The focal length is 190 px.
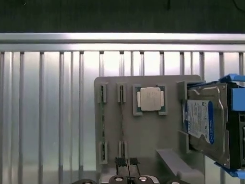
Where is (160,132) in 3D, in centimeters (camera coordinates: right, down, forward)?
(7.4, 7.9, 36.5)

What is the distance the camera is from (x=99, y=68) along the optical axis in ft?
1.229

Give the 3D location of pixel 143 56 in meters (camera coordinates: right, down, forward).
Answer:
(0.041, -0.070, 0.382)

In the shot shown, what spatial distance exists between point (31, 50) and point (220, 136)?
0.359 m

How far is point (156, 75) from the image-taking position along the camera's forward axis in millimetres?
373

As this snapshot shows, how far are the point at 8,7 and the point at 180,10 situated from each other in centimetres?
113.8

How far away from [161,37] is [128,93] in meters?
0.131

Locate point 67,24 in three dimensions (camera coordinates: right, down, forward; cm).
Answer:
(-35.8, -43.8, 122.0)

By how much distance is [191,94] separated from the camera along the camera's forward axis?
1.056ft

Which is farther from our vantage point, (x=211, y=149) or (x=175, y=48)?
(x=175, y=48)

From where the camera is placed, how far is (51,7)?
4.020 feet

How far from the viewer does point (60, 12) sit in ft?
4.016

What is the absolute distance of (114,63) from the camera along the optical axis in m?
0.376

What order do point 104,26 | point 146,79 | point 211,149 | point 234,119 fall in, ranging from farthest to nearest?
point 104,26 > point 146,79 > point 211,149 > point 234,119

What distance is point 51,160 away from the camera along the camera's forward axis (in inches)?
14.37

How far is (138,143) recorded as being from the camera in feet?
1.189

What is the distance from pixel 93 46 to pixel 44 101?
0.480ft

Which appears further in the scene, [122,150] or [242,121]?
[122,150]

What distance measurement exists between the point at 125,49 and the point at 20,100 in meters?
0.233

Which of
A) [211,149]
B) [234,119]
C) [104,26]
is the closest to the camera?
[234,119]

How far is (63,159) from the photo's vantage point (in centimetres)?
36.6

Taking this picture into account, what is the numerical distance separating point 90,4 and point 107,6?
0.356 ft

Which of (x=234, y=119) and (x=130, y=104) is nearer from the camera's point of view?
(x=234, y=119)
